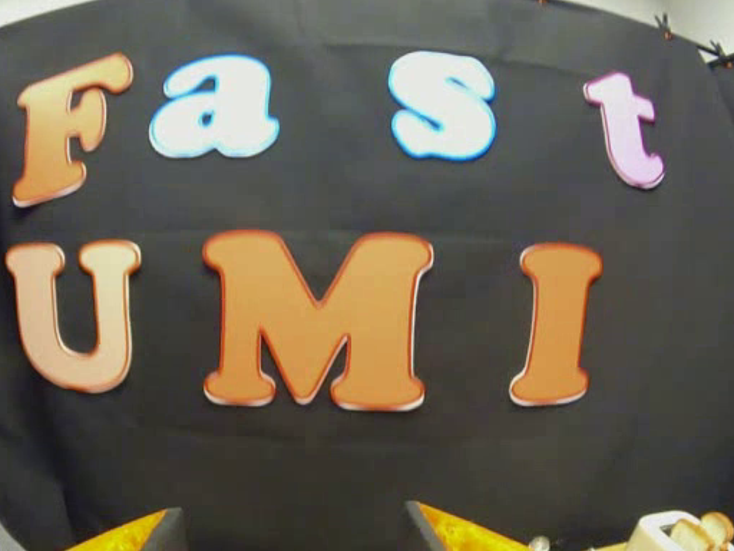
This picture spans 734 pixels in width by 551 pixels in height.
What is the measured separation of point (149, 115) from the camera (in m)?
0.737

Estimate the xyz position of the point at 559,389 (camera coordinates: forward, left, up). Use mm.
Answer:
(765, -361, -222)

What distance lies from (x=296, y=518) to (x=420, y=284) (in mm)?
530

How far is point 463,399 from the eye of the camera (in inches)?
29.67

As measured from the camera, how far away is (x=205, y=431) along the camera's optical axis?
0.729 meters

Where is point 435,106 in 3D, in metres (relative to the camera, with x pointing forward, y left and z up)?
(0.771, -0.133, 0.342)

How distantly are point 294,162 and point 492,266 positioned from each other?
0.385 m

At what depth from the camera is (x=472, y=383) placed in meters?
0.755

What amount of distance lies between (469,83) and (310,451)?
0.804 metres

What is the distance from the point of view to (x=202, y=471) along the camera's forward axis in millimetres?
730

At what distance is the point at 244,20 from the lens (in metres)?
0.759

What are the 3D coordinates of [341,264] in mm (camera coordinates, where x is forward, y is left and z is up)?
(738, 40, 20)

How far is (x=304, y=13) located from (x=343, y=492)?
103.0cm

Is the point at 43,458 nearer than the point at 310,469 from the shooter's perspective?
No

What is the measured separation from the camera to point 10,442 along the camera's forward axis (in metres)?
0.766

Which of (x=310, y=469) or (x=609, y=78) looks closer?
(x=310, y=469)

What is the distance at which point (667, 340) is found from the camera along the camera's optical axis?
0.778 m

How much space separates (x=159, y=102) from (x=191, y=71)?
0.093 meters

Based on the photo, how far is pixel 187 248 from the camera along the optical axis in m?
0.723

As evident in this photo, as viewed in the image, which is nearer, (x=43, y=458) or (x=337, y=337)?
(x=337, y=337)

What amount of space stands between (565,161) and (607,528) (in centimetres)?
85.4
